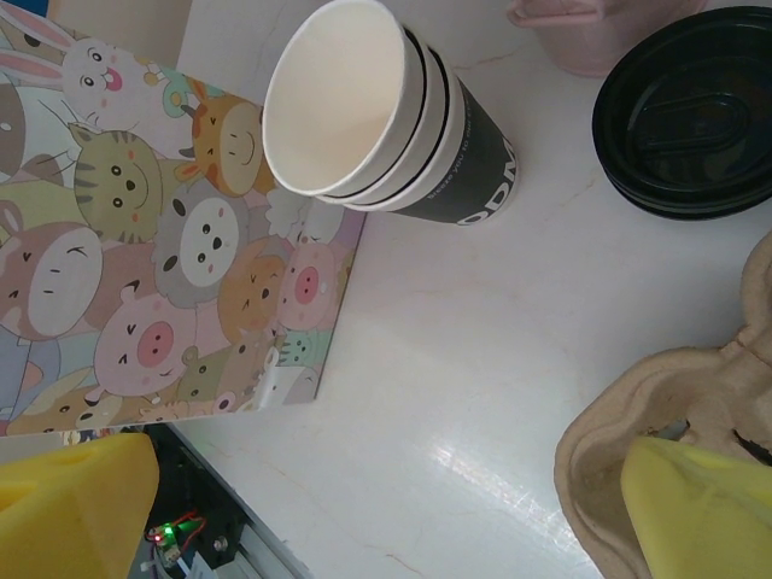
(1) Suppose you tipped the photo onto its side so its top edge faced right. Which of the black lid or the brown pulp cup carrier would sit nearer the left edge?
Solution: the brown pulp cup carrier
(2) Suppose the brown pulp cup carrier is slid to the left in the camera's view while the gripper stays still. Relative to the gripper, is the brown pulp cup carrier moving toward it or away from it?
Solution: toward it
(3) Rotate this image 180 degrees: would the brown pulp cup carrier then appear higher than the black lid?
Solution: yes
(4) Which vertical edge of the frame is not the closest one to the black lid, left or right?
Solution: left
